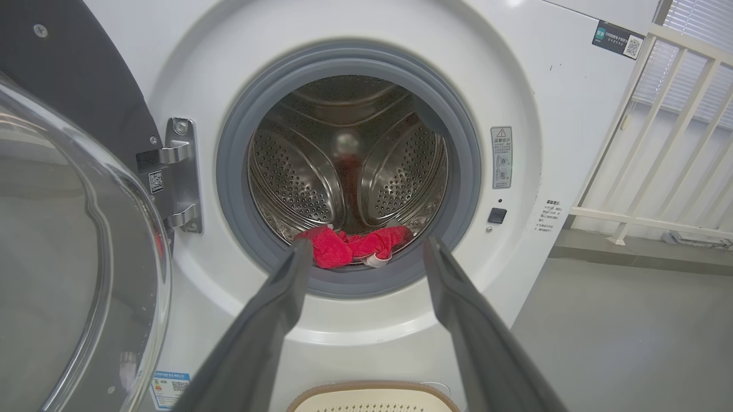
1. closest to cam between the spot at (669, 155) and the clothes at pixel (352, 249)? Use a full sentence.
Looking at the spot at (669, 155) and the clothes at pixel (352, 249), what sits nearer the lens is the clothes at pixel (352, 249).
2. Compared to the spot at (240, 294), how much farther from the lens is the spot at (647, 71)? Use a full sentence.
The difference in camera distance, the spot at (647, 71) minus the spot at (240, 294), is 30.0 inches.
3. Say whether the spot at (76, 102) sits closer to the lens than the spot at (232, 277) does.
yes
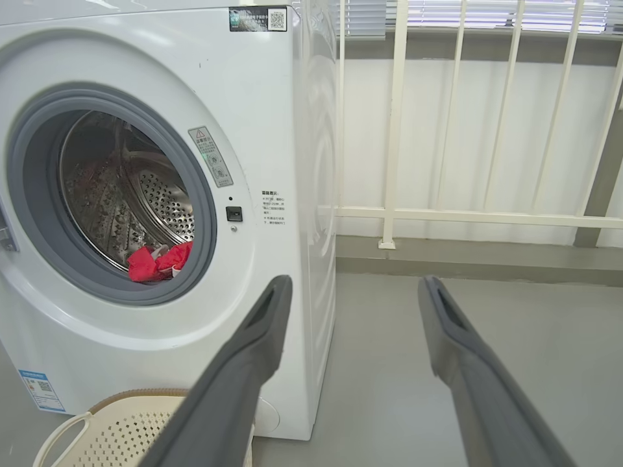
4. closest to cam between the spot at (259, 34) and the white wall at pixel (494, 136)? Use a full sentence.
Looking at the spot at (259, 34) and the white wall at pixel (494, 136), what sits nearer the lens is the spot at (259, 34).
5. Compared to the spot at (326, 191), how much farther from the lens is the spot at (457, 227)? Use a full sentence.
The difference in camera distance, the spot at (457, 227) minus the spot at (326, 191), is 29.7 inches.
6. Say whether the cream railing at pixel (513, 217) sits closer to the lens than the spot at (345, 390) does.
no
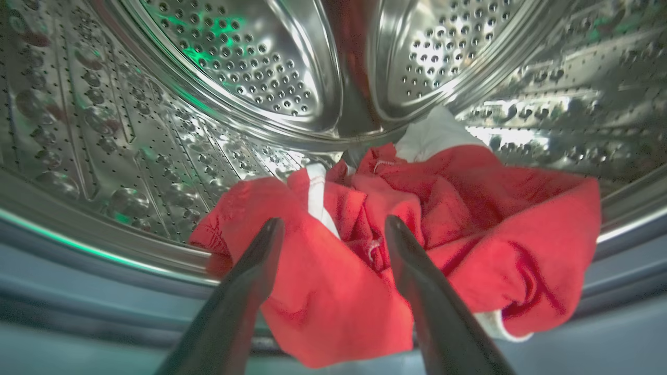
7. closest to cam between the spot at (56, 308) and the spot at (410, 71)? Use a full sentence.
Looking at the spot at (56, 308) and the spot at (410, 71), what sits nearer the lens is the spot at (56, 308).
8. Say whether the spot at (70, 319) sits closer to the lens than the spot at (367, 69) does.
yes
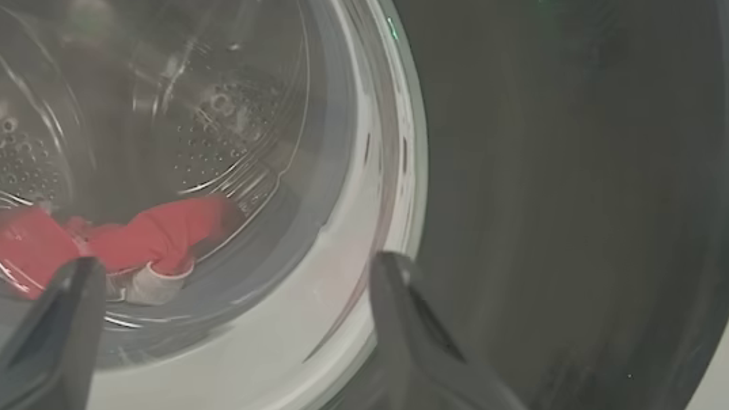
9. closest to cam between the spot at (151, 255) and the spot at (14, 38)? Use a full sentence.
Looking at the spot at (151, 255) and the spot at (14, 38), what sits nearer the lens is the spot at (14, 38).
